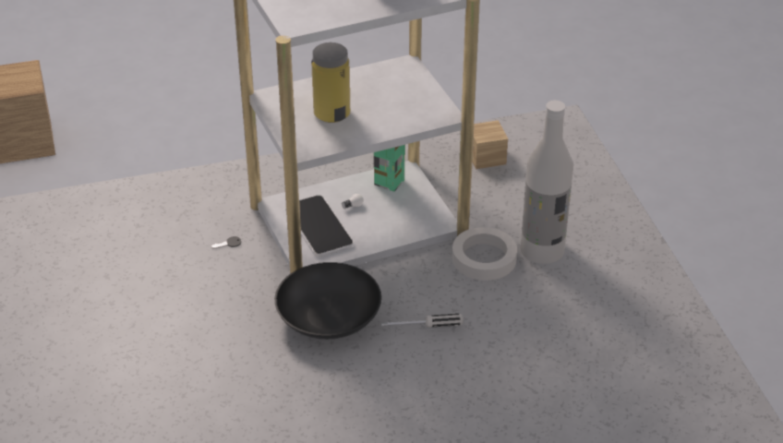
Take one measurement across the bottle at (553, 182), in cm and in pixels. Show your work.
Real size ~ 7.3 cm
Endpoints: (525, 180), (570, 184)
Apparent size = sqrt((570 - 525)**2 + (184 - 180)**2) = 45 px
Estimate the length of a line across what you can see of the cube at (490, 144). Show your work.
Real size ~ 8.2 cm
Endpoints: (490, 122), (490, 166)
Apparent size = 166 - 122 = 44 px
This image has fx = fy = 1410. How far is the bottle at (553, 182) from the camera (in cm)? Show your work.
Distance = focal length * real size / apparent size = 1410 * 7.3 / 45 = 228.7 cm
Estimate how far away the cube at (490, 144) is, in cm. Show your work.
Distance = focal length * real size / apparent size = 1410 * 8.2 / 44 = 262.8 cm
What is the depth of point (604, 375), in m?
2.19
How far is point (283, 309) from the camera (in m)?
2.27
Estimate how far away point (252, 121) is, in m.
2.37
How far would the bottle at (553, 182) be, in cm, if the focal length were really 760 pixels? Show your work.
Distance = focal length * real size / apparent size = 760 * 7.3 / 45 = 123.3 cm
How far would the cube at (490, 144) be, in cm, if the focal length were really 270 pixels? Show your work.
Distance = focal length * real size / apparent size = 270 * 8.2 / 44 = 50.3 cm
